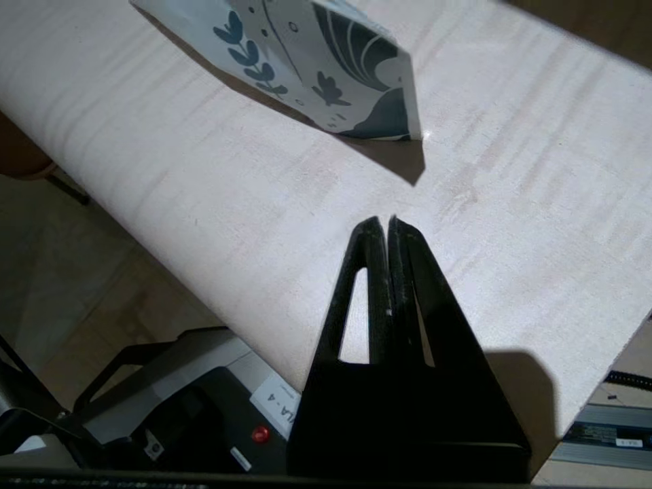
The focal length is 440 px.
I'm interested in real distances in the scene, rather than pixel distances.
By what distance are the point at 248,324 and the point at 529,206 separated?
0.135 meters

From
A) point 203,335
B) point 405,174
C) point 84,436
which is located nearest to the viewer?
point 405,174

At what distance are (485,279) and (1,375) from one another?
1.565ft

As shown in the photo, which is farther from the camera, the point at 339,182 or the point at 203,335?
the point at 203,335

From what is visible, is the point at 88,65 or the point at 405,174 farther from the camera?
the point at 88,65

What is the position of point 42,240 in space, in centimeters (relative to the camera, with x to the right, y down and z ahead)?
(-77.1, -1.3, 122.9)

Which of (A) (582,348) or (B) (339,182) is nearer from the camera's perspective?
(A) (582,348)

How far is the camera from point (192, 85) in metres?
0.243

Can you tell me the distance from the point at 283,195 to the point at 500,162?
0.331 feet

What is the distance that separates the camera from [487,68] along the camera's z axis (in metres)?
0.206

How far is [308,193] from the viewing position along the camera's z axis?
20.9 centimetres

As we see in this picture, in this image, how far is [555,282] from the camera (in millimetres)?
173

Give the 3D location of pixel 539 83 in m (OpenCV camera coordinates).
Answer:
(0.099, -0.075, 0.198)

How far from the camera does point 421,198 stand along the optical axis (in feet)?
0.642

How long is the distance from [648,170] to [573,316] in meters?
0.071

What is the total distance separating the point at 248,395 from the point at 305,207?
0.576 m

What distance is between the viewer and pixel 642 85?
187 mm

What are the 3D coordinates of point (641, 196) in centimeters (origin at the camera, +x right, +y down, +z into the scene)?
(13.1, -2.0, 17.4)

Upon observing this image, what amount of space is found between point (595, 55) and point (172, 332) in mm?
1031

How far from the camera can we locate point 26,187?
1.290 metres

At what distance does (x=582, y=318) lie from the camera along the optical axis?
16.7 centimetres

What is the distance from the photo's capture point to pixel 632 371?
804 millimetres

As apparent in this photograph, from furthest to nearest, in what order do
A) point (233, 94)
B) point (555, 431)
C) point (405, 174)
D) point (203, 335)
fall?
point (203, 335) > point (233, 94) > point (405, 174) > point (555, 431)
